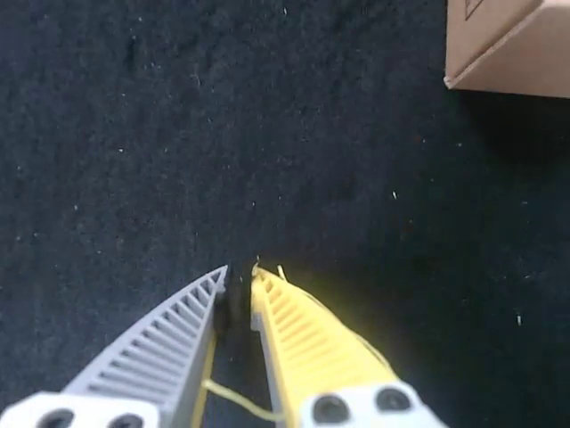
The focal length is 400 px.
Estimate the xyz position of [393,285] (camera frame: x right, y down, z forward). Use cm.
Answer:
(4.0, 2.6, 13.7)

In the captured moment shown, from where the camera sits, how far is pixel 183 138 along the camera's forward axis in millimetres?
138

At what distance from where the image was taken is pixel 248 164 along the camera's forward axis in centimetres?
13.8

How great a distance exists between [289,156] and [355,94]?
3.2 cm

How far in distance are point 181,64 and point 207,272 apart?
72mm

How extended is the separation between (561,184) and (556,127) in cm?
2.0

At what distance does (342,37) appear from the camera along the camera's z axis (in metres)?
0.142

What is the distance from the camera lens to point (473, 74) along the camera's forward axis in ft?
0.422

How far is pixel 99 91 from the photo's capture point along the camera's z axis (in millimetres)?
139

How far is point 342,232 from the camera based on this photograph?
13.8 centimetres

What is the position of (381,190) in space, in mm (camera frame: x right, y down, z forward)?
(37, -6, 139)

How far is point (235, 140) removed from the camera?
0.139 m

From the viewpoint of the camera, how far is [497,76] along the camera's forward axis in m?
0.129

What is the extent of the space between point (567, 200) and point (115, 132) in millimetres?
156

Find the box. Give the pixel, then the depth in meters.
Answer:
(508, 45), 0.108 meters
